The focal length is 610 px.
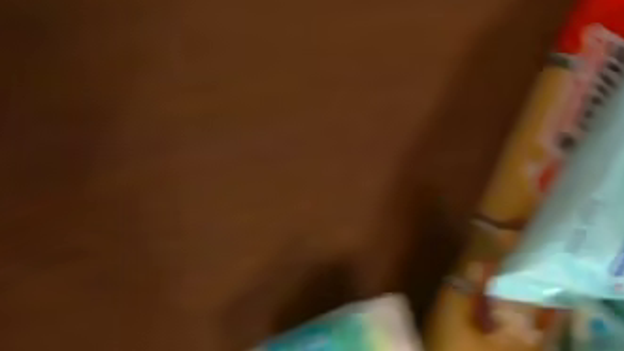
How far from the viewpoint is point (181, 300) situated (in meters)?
0.320

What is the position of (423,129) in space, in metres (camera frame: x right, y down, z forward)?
(0.054, -0.022, 0.292)

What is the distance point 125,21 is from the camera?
13.17 inches

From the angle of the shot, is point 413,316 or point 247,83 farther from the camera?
point 247,83

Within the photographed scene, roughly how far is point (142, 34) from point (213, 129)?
0.204ft

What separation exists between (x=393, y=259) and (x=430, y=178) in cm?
4.3

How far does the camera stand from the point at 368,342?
25.7cm

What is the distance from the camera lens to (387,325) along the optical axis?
258 mm

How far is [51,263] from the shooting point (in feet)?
1.113

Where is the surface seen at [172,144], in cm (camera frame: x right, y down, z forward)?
(-6.8, -1.6, 32.5)

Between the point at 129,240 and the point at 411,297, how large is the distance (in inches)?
5.72

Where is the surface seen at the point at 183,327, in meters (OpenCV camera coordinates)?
(-0.061, 0.075, 0.319)

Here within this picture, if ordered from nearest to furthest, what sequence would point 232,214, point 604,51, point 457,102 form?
1. point 604,51
2. point 457,102
3. point 232,214

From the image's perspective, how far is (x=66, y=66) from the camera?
0.342m

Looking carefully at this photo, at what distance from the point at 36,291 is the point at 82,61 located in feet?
0.393

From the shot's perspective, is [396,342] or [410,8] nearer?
[396,342]

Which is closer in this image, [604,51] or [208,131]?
[604,51]

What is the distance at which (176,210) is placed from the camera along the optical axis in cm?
32.3

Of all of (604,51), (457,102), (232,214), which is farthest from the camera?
(232,214)

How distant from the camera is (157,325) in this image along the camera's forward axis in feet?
1.060

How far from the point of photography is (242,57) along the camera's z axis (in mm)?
318

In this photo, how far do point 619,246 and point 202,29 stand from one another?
22.5 cm

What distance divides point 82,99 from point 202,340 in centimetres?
13.8
